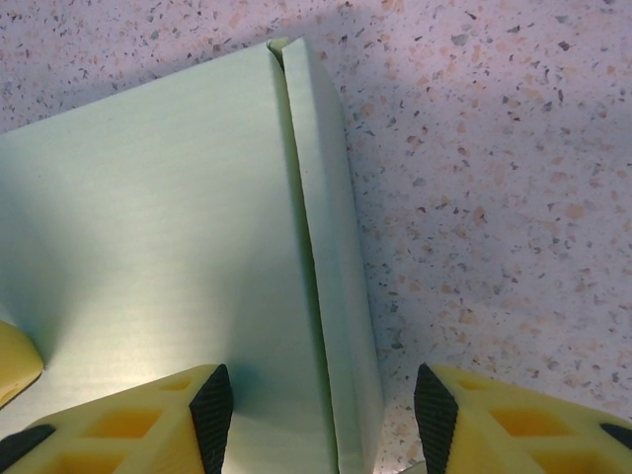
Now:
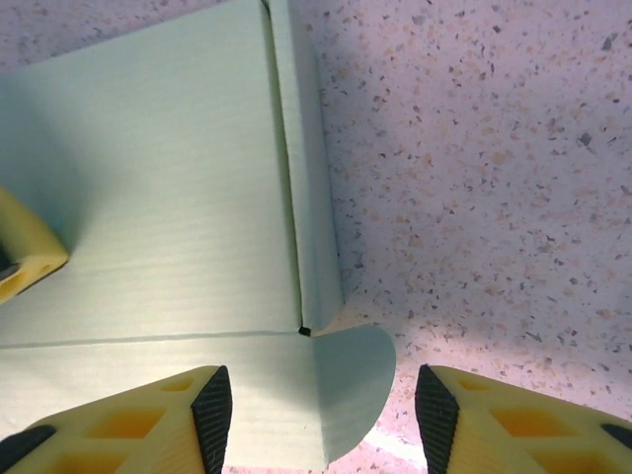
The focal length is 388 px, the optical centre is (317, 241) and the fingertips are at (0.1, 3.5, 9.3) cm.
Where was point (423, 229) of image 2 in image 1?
[478, 302]
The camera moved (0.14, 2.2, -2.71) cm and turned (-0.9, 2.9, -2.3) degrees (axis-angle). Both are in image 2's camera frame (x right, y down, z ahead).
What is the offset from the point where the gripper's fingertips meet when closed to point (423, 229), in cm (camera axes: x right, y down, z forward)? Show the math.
Same point in image 1: (478, 302)
Lens distortion: small
Without the rotation = (478, 302) rotated by (0.9, -2.9, 2.3) degrees = (453, 301)
Disparity in y = 301 − 229 = 72 px
Pixels from centre = 301 − 241 = 60 px
Depth = (focal length × move down − pixels from centre × move ahead) ÷ disparity = (388 × 2.2 − 60 × (-2.71)) ÷ 72 = (853.6 − (-162.6)) ÷ 72 = 1016.2 ÷ 72 = 14.1 cm
Right of the camera = (x − centre x) × depth ÷ focal length = (423 − 317) × 14.1 ÷ 388 = 3.9 cm
Down from the camera = (y − centre y) × depth ÷ focal length = (229 − 241) × 14.1 ÷ 388 = -0.4 cm
From the fingertips = (right, down, depth) − fingertips = (3.9, -0.4, 14.1) − (0.1, 3.5, 9.3) = (3.8, -3.9, 4.8) cm
Would the fingertips close on that exact spot? no
